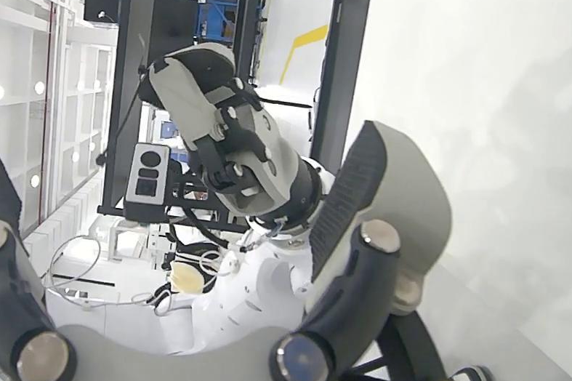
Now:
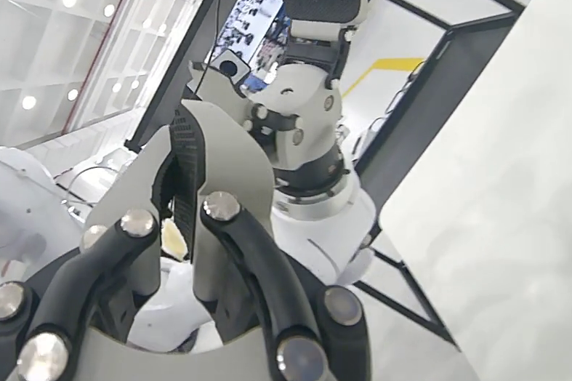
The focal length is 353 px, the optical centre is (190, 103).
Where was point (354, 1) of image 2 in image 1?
moved
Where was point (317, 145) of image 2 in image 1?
moved
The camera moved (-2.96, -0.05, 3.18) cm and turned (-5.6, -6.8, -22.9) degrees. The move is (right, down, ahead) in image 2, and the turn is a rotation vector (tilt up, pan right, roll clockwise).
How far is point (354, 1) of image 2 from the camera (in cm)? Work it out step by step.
Match in image 1: it moved, so can't triangulate
Depth ≈ 21.8 cm
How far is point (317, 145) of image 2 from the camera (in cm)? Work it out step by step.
Match in image 1: it moved, so can't triangulate
Depth ≈ 25.3 cm
